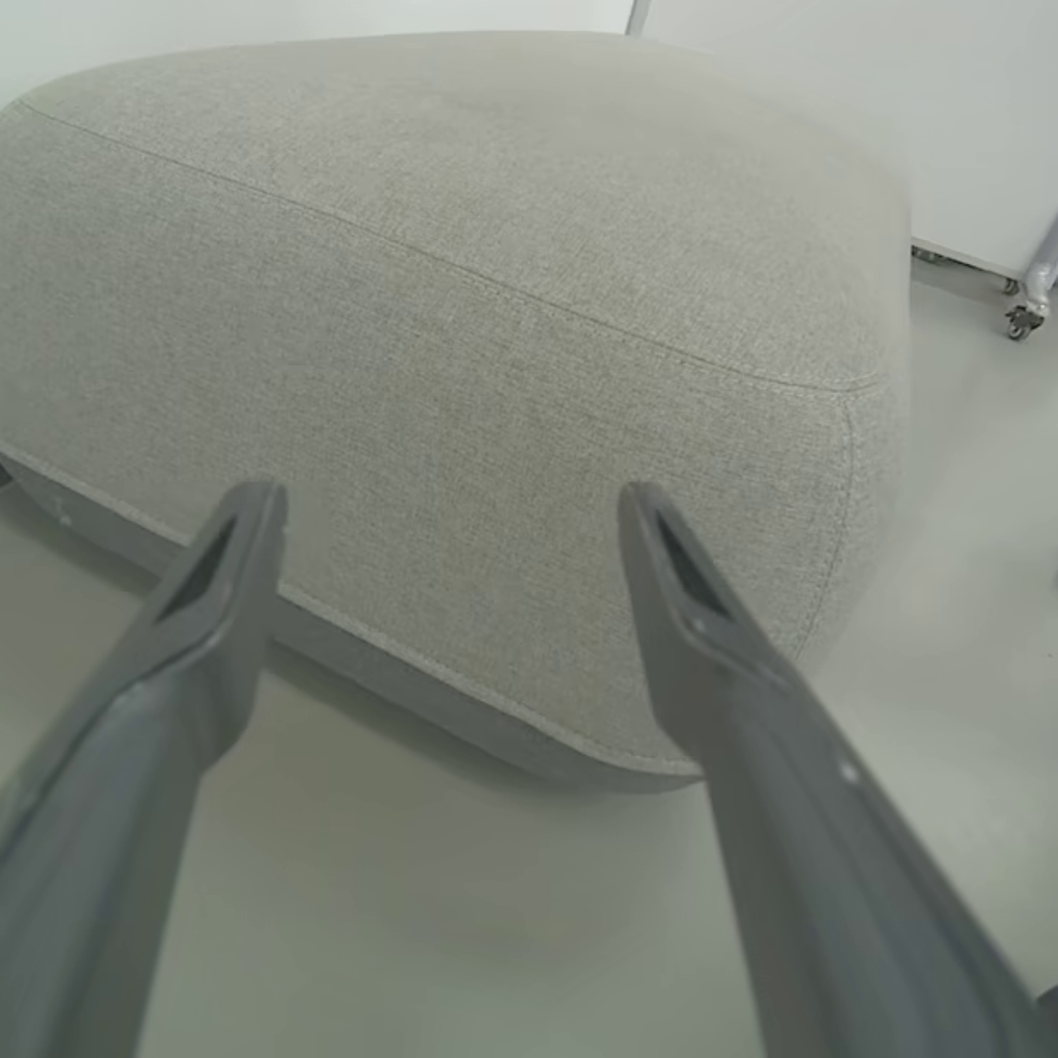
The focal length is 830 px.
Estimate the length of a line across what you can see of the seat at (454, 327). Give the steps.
Physical size ≈ 51.8 cm
Edges: (19, 99), (876, 549)
Apparent size = √((876 − 19)² + (549 − 99)²) = 968 px
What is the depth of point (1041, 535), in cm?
94.9
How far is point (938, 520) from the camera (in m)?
0.930
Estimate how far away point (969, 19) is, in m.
1.409
